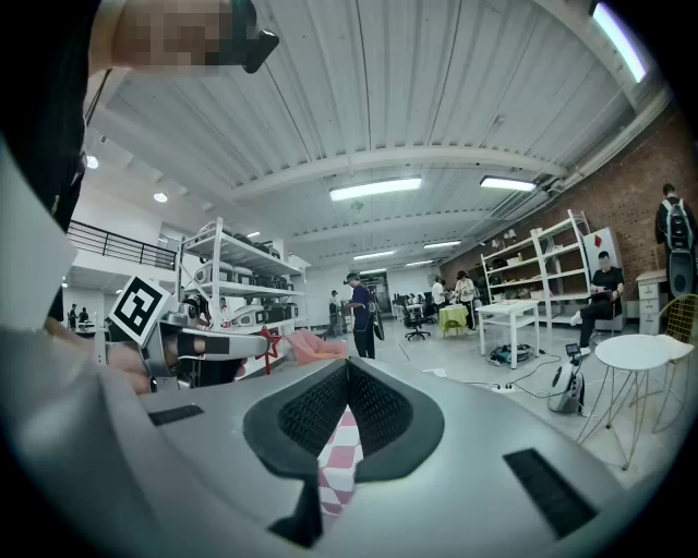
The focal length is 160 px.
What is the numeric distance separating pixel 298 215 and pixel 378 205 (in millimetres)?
1595

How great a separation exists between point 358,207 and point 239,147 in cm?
172.6

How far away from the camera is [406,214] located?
3.446 meters

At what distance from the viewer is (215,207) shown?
7.359 ft

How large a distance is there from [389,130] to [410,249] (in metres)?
4.175

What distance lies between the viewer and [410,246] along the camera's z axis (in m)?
5.206

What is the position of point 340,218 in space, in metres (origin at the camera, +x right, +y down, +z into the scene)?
(-0.137, -1.270, 3.418)

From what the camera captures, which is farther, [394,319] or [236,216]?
[394,319]

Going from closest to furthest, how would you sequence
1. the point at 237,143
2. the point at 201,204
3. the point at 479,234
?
the point at 237,143
the point at 201,204
the point at 479,234

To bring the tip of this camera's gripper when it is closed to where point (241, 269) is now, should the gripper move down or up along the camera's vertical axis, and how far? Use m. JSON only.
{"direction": "up", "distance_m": 0.143}

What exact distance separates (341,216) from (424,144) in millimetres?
2080

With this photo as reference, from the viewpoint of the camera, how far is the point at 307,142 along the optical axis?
1.518 meters

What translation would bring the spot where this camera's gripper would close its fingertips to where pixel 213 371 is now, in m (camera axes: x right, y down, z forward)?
(-0.158, 0.062, 0.047)

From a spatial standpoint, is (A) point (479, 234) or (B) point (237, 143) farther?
(A) point (479, 234)

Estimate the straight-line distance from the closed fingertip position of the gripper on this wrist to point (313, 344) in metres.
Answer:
2.484

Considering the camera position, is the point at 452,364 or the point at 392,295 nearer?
the point at 452,364

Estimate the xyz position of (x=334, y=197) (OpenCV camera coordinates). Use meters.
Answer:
(-0.172, -1.064, 2.065)

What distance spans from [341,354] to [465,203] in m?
3.875

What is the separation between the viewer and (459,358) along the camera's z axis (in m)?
2.248

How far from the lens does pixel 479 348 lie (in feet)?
7.752

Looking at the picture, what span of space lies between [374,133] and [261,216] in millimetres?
2416

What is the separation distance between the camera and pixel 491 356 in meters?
1.807

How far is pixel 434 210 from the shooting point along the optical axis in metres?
3.346

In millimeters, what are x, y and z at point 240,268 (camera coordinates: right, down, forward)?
(-1215, -102, 1688)

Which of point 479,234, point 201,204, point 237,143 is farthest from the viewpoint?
point 479,234

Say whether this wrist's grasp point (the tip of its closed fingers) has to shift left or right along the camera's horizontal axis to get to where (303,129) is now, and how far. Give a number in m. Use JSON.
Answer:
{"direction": "left", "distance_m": 0.445}

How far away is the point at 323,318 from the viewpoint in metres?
5.470
